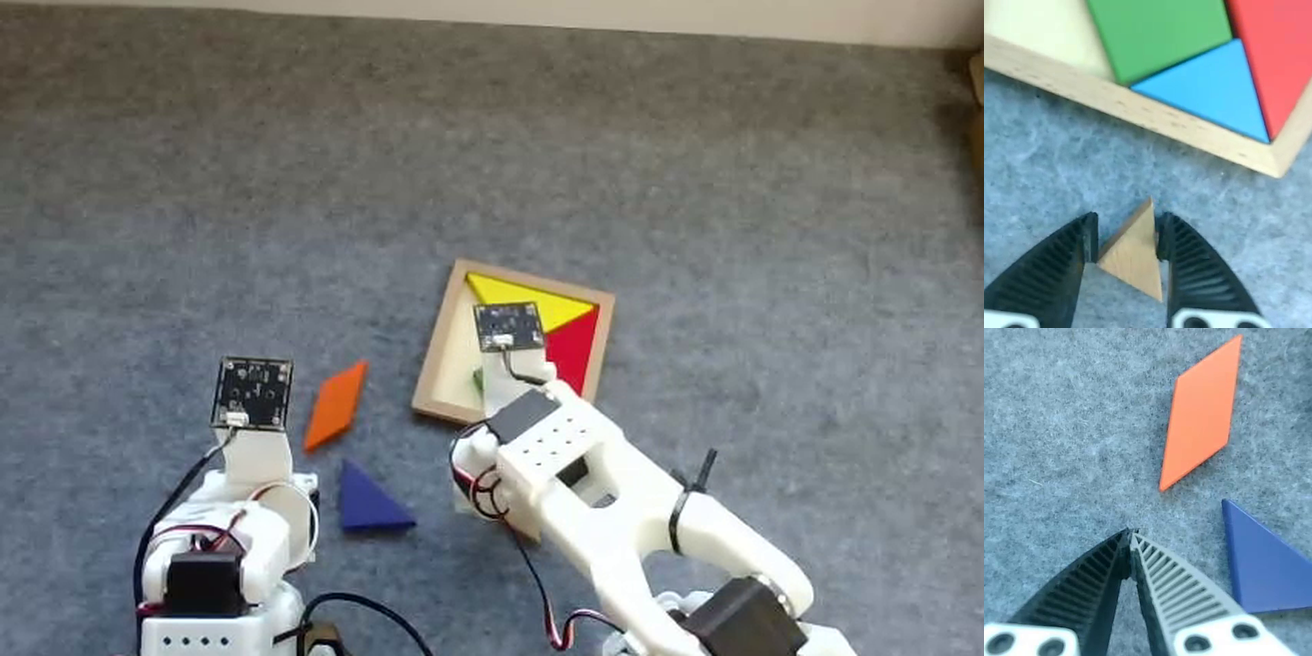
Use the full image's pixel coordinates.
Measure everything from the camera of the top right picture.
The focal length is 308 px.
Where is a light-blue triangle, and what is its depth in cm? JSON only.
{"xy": [1210, 84], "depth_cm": 9.2}
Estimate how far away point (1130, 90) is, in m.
0.095
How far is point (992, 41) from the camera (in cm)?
9.1
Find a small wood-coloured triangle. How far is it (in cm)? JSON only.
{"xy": [1136, 263], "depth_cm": 11.5}
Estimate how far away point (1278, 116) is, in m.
0.094
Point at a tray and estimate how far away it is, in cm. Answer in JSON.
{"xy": [1095, 82], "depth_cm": 9.4}
